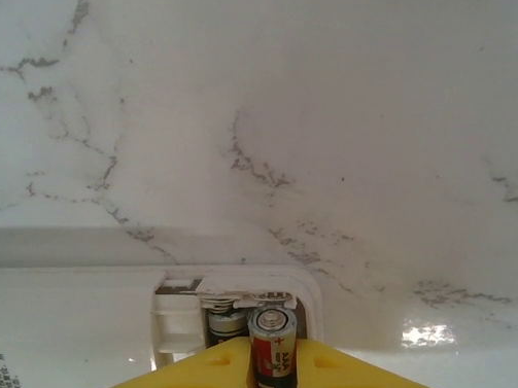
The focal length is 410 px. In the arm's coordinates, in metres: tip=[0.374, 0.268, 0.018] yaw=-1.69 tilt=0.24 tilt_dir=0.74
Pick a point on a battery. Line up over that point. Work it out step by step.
Battery: pixel (273, 356)
Where the gripper would land: (273, 361)
Offset right in the picture ~ 0.001 m
Offset up in the picture ~ 0.008 m
Picture right, in the arm's axes = (cos(yaw), sin(yaw)) = (cos(-1.69), sin(-1.69)) = (-0.119, -0.993)
Picture up, in the arm's axes = (-sin(yaw), cos(yaw)) = (0.993, -0.119)
Move = offset right * picture right + offset up * picture up = 0.001 * (-0.119, -0.993) + 0.008 * (0.993, -0.119) = (0.008, -0.002) m
Goal = tip + move = (0.374, 0.268) + (0.008, -0.002) = (0.382, 0.266) m
Distance to move = sqrt(0.008**2 + (-0.002)**2) = 0.008 m
Lined up to begin with (within 0.02 m)? 0.008 < 0.02, so yes
